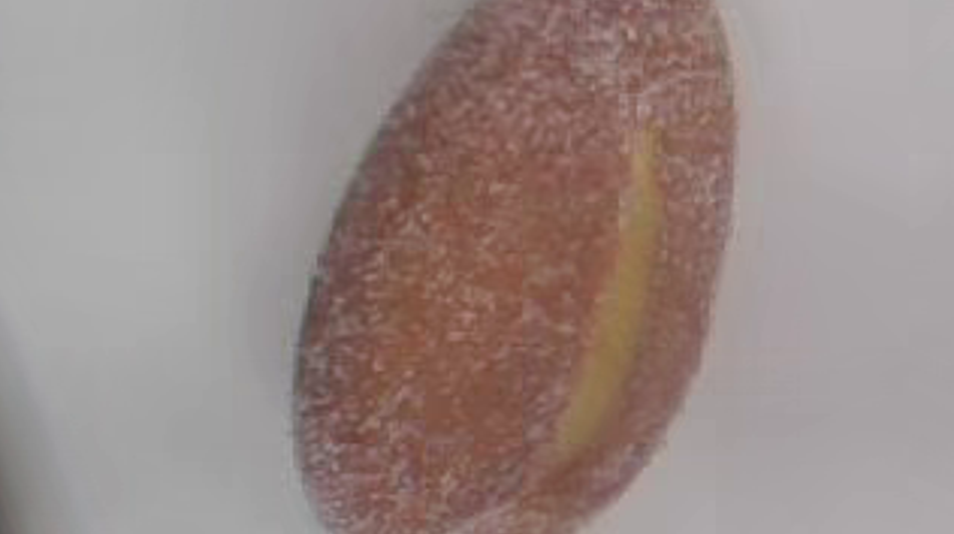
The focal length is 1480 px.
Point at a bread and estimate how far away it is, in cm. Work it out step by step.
Pixel: (511, 294)
Endpoints: (345, 199), (709, 308)
Span in pixels = sqrt((709 - 345)**2 + (308 - 199)**2) = 380 px
Physical span ~ 5.7 cm
Depth = focal length * physical span / span in pixels = 1480 * 5.7 / 380 = 22.2 cm
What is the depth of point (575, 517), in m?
0.241
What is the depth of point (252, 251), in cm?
27.6
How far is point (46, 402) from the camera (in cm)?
28.6
